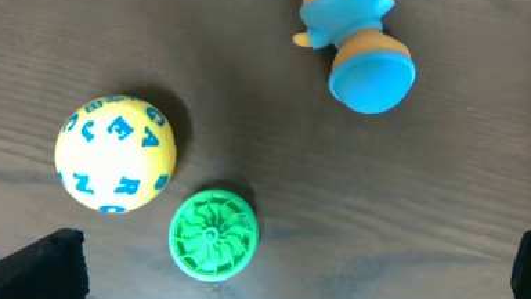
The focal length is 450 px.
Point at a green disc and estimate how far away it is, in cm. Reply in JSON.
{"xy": [213, 231], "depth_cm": 25.8}
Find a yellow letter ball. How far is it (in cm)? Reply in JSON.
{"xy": [115, 154], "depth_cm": 23.2}
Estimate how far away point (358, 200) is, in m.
0.295
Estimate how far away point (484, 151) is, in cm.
31.0
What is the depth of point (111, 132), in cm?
23.4
